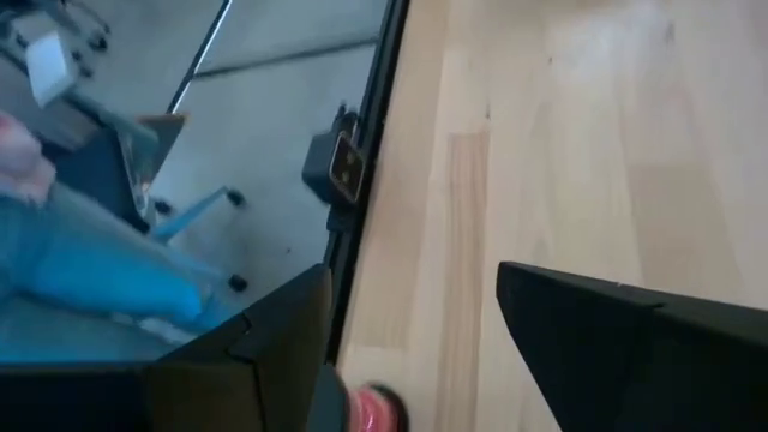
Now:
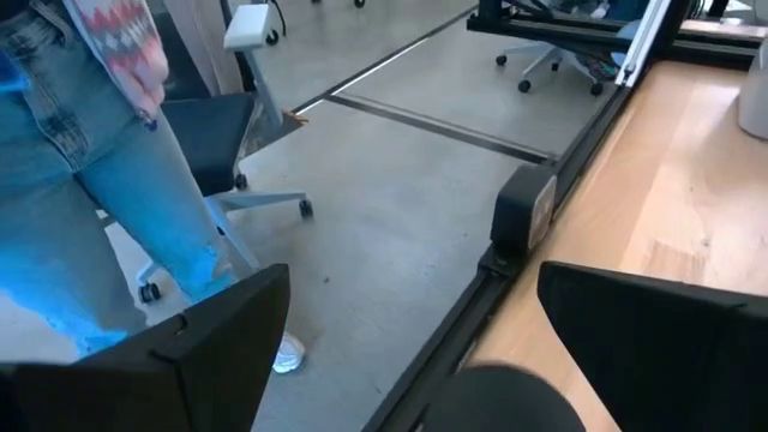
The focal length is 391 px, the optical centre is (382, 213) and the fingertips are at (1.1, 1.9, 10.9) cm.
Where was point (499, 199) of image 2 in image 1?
[306, 177]
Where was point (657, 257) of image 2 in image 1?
[454, 150]
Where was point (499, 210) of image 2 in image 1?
[311, 185]
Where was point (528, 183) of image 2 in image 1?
[321, 153]
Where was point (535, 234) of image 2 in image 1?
[352, 188]
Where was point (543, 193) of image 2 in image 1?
[335, 156]
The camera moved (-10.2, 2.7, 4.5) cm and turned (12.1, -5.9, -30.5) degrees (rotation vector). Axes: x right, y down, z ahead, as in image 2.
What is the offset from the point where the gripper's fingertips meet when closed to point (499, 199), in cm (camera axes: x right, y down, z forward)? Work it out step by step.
Same point in image 1: (306, 177)
Lens distortion: small
With the camera's turn undone = (306, 177) rotated by (-12.1, 5.9, 30.5) degrees = (353, 233)
Shift in x = 353 - 499 = -146 px
Pixels from centre = 353 - 382 = -29 px
Depth = (focal length · move right - pixels from centre · move ahead) / shift = (391 · (-10.2) - (-29) · 4.5) / (-146) = (-3988.2 - (-130.5)) / (-146) = -3857.7 / (-146) = 26.4 cm
Right of the camera = (x - centre x) · depth / focal length = (499 - 382) · 26.4 / 391 = 7.9 cm
Down from the camera = (y - centre y) · depth / focal length = (199 - 213) · 26.4 / 391 = -0.9 cm
From the fingertips = (right, down, depth) - fingertips = (7.9, -0.9, 26.4) - (1.1, 1.9, 10.9) = (6.8, -2.8, 15.5) cm
Is that point where the fingertips would close? no
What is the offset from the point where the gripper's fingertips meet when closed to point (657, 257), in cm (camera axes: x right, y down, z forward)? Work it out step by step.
Same point in image 1: (454, 150)
Lens distortion: small
With the camera's turn undone = (454, 150) rotated by (-12.1, 5.9, 30.5) degrees = (496, 286)
Shift in x = 496 - 657 = -161 px
Pixels from centre = 496 - 382 = 114 px
Depth = (focal length · move right - pixels from centre · move ahead) / shift = (391 · (-10.2) - 114 · 4.5) / (-161) = (-3988.2 - 513) / (-161) = -4501.2 / (-161) = 28.0 cm
Right of the camera ≈ 19.9 cm
Down from the camera ≈ 3.2 cm
From the fingertips = (right, down, depth) - fingertips = (19.9, 3.2, 28.0) - (1.1, 1.9, 10.9) = (18.8, 1.3, 17.1) cm
Is that point where the fingertips would close? no
